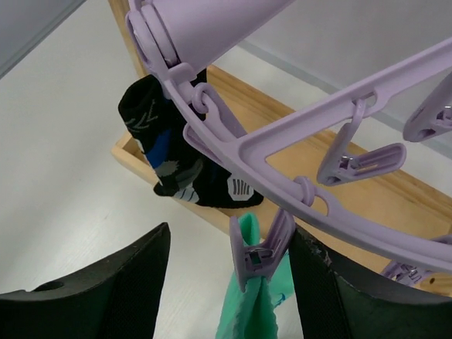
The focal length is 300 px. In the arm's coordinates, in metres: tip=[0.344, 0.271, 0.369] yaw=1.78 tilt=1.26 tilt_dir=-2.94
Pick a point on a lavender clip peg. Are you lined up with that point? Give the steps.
Lavender clip peg: pixel (259, 260)
Where the gripper would land if lowered straight down: (221, 284)
Offset right in the image ≈ 0.014 m
Offset up in the image ≈ -0.015 m (measured parallel to the ground, though from here the point appears above the landing spot)
Image right, in the arm's axes = (cos(yaw), sin(yaw)) = (cos(1.78), sin(1.78)) = (-0.208, 0.978)
Image up, in the arm's axes = (-sin(yaw), cos(yaw)) = (-0.978, -0.208)
Move = offset right × image right + offset up × image up = 0.014 × (-0.208, 0.978) + (-0.015) × (-0.978, -0.208) = (0.012, 0.017) m
New position = tip + move = (0.344, 0.271) + (0.012, 0.017) = (0.356, 0.288) m
Length of the move = √(0.012² + 0.017²) = 0.021 m
Lined up (within 0.02 m)? 0.021 ≥ 0.02, so no
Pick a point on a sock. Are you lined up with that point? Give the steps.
Sock: pixel (138, 108)
Where the gripper would land if lowered straight down: (221, 284)
Offset right in the image ≈ -0.058 m
Offset up in the image ≈ 0.083 m
Image right, in the arm's axes = (cos(yaw), sin(yaw)) = (cos(1.78), sin(1.78)) = (-0.208, 0.978)
Image up, in the arm's axes = (-sin(yaw), cos(yaw)) = (-0.978, -0.208)
Move = offset right × image right + offset up × image up = -0.058 × (-0.208, 0.978) + 0.083 × (-0.978, -0.208) = (-0.069, -0.074) m
New position = tip + move = (0.344, 0.271) + (-0.069, -0.074) = (0.275, 0.197) m
Length of the move = √((-0.069)² + (-0.074)²) = 0.101 m
Lined up (within 0.02 m)? 0.101 ≥ 0.02, so no
